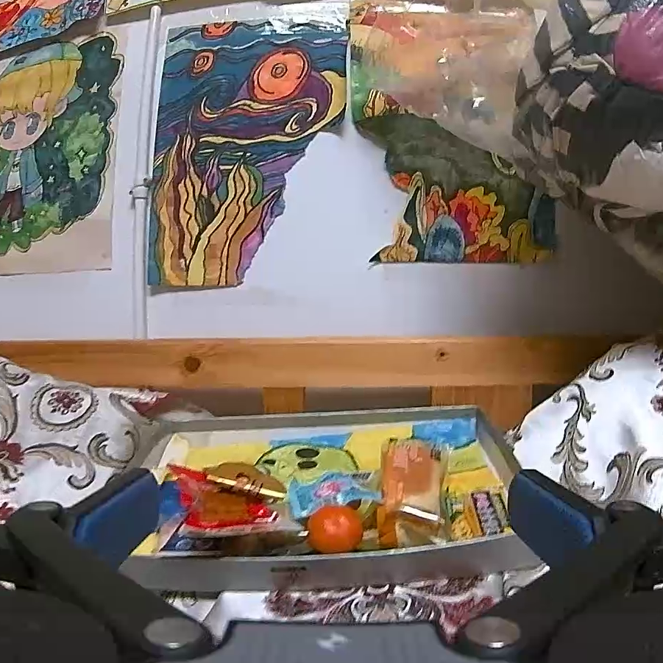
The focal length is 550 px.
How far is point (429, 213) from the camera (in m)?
0.66
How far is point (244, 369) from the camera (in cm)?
61.7
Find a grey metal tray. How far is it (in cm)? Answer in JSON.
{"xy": [497, 552], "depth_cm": 34.5}
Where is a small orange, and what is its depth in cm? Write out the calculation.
Position in the image: (334, 526)
Endpoints: (308, 529), (363, 529)
Size in the image = 363 - 308 = 55 px
Physical size ≈ 3.6 cm
Distance = focal length · physical size / size in the image = 550 · 3.6 / 55 = 36.0 cm
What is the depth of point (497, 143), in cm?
49.5
